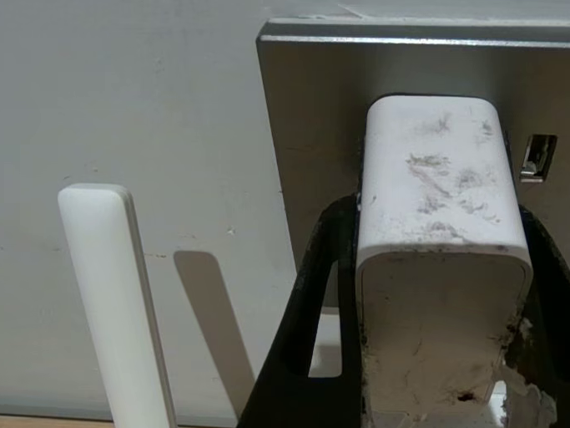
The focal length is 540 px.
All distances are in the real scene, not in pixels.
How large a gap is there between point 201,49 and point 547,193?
8.6 centimetres

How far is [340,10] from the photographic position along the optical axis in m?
0.11

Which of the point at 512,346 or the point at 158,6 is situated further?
the point at 158,6

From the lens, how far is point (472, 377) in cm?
10.8

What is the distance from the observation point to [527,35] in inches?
3.96

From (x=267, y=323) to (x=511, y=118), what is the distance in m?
0.12

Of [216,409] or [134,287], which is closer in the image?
[134,287]

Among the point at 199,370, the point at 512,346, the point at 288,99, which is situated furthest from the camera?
the point at 199,370

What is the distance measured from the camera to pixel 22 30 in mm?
131

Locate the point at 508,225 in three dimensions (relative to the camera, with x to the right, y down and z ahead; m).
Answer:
(0.038, 0.002, 0.089)

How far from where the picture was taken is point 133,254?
0.12 metres

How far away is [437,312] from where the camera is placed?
0.10 meters

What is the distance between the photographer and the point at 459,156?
10.0cm

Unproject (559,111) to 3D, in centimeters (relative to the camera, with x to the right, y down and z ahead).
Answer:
(5.7, -2.2, 10.7)

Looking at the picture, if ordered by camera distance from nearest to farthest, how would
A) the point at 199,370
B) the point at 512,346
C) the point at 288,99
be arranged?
1. the point at 512,346
2. the point at 288,99
3. the point at 199,370

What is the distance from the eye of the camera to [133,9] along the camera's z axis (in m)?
0.12

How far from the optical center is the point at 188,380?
230 millimetres

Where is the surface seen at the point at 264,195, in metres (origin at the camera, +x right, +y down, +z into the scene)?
(-0.005, -0.005, 0.151)

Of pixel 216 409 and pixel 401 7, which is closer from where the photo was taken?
pixel 401 7

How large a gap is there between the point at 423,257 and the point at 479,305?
0.02 m

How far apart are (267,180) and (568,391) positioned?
9.6 cm

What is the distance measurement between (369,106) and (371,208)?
2.9 centimetres

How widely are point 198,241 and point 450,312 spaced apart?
0.09 meters
